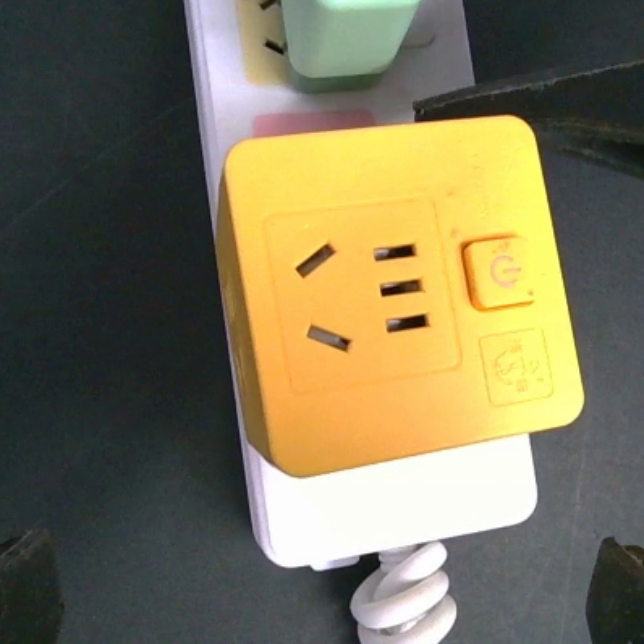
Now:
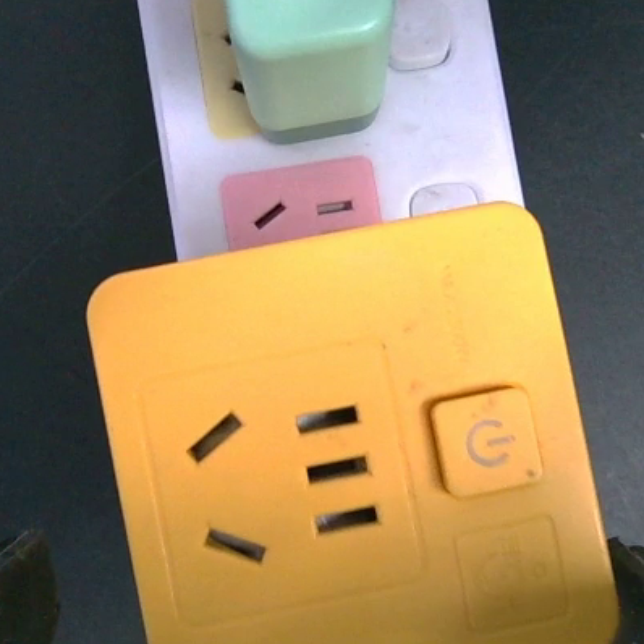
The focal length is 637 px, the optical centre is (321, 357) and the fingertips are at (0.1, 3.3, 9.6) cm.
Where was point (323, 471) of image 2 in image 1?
[392, 288]
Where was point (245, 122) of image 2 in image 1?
[275, 73]
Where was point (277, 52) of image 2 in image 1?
[340, 3]
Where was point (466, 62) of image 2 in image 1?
[446, 44]
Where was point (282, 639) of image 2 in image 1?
[361, 407]
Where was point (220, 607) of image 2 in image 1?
[318, 381]
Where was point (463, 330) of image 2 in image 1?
[486, 197]
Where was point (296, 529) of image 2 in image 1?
[373, 328]
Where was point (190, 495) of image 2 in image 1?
[297, 300]
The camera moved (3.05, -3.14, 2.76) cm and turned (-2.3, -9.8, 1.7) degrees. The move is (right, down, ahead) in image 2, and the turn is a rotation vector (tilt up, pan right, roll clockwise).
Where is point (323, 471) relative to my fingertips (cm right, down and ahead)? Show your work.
In image 1: (392, 288)
Lens distortion: small
With the camera's turn undone = (392, 288) rotated by (2.3, 9.8, -1.7) degrees = (504, 255)
Disparity in y = 255 - 471 = -216 px
Pixels from centre = 255 - 357 = -102 px
Depth = (focal length * move down - pixels from centre * move ahead) / disparity = (637 * (-3.14) - (-102) * 2.76) / (-216) = (-2000.18 - (-281.52)) / (-216) = -1718.66 / (-216) = 8.0 cm
Right of the camera = (x - centre x) * depth / focal length = (323 - 321) * 8.0 / 637 = 0.0 cm
Down from the camera = (y - centre y) * depth / focal length = (471 - 357) * 8.0 / 637 = 1.4 cm
From the fingertips = (right, down, depth) - fingertips = (0.0, 1.4, 8.0) - (0.1, 3.3, 9.6) = (-0.1, -1.9, -1.6) cm
Between the fingers? no
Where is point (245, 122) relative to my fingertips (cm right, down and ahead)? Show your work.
In image 1: (275, 73)
Lens distortion: small
With the camera's turn undone = (275, 73) rotated by (2.3, 9.8, -1.7) degrees = (375, 41)
Disparity in x = 375 - 245 = 130 px
Pixels from centre = 375 - 321 = 54 px
Depth = (focal length * move right - pixels from centre * move ahead) / disparity = (637 * 3.05 - 54 * 2.76) / 130 = (1942.85 - 149.04) / 130 = 1793.81 / 130 = 13.8 cm
Right of the camera = (x - centre x) * depth / focal length = (245 - 321) * 13.8 / 637 = -1.6 cm
Down from the camera = (y - centre y) * depth / focal length = (122 - 357) * 13.8 / 637 = -5.1 cm
From the fingertips = (right, down, depth) - fingertips = (-1.6, -5.1, 13.8) - (0.1, 3.3, 9.6) = (-1.7, -8.4, 4.2) cm
Between the fingers? no
